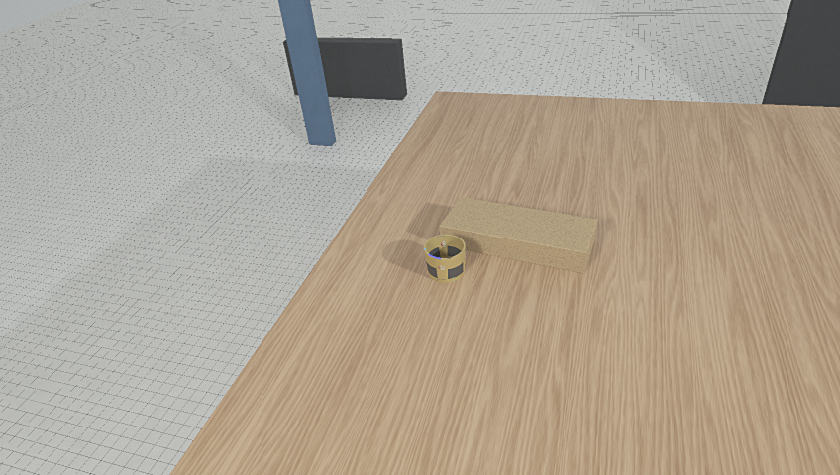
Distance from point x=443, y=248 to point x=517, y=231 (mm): 88 mm
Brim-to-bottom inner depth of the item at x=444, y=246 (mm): 29 mm
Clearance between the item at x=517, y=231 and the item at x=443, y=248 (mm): 20 mm
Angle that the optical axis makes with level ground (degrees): 36 deg
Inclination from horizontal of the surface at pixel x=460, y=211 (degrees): 0 deg
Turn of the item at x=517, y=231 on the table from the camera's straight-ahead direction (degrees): 63 deg
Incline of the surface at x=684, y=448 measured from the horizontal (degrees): 0 deg
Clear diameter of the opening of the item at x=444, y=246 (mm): 42 mm
